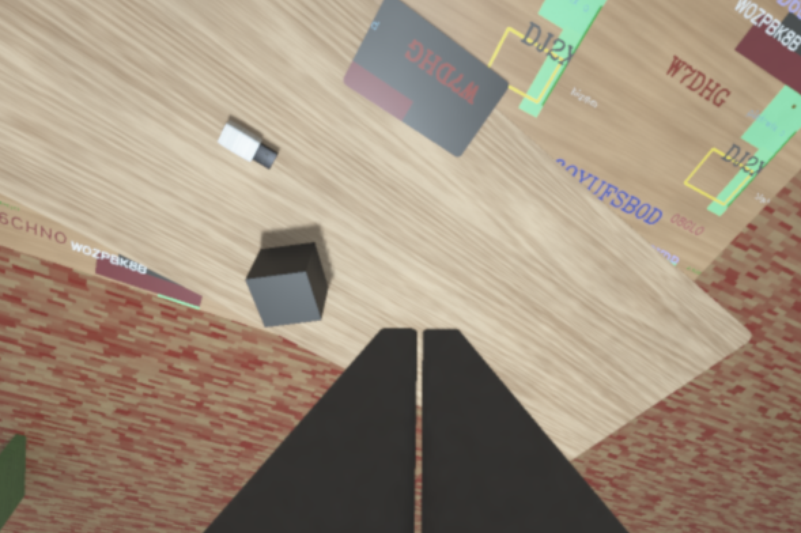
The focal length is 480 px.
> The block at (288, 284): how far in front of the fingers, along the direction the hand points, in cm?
Along where the gripper points, the separation between its tips and the block at (288, 284) is 18.7 centimetres.
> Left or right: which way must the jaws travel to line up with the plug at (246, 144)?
Aligning the TCP with the plug at (246, 144) requires a shift to the left.
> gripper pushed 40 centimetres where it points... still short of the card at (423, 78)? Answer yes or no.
No.
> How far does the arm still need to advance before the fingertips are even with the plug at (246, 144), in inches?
Moving straight along its axis, the tool tip reaches the level of the plug at (246, 144) after 8.5 inches.
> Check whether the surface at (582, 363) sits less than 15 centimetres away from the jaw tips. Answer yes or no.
No.
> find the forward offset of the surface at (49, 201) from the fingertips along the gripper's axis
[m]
The remaining forward travel before the fingers are even with the surface at (49, 201) is 0.221 metres.
